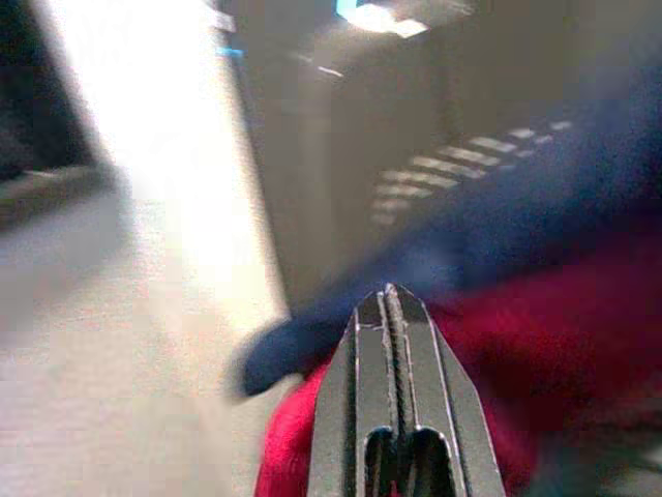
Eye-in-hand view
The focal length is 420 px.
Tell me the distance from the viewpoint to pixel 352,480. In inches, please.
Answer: 2.5
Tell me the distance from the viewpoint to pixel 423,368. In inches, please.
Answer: 3.0
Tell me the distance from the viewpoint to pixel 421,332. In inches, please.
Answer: 3.3
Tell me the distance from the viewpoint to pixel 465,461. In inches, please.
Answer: 2.5
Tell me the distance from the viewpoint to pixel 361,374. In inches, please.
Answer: 3.0
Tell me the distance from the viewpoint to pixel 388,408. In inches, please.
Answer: 2.8
